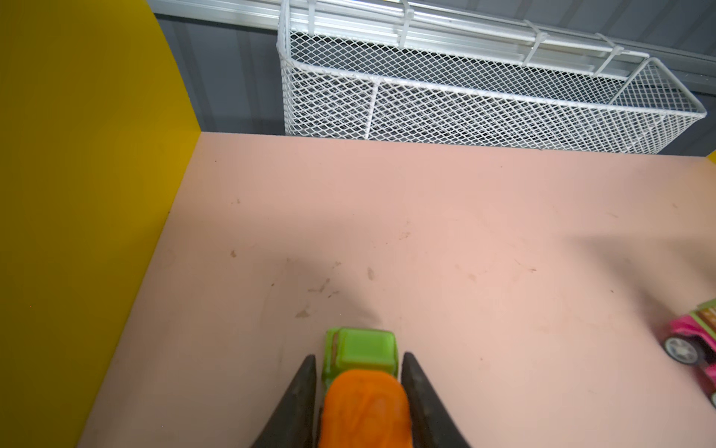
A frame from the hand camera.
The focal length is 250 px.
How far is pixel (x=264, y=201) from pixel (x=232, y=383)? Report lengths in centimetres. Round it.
approx 9cm

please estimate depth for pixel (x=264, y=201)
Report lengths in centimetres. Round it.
It's about 15cm away.

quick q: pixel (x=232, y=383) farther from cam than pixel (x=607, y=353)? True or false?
false

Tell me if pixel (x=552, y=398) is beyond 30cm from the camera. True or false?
false

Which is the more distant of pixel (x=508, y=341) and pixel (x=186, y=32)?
I'd go with pixel (x=186, y=32).

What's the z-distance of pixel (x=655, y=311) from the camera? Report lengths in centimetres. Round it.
15cm, roughly.

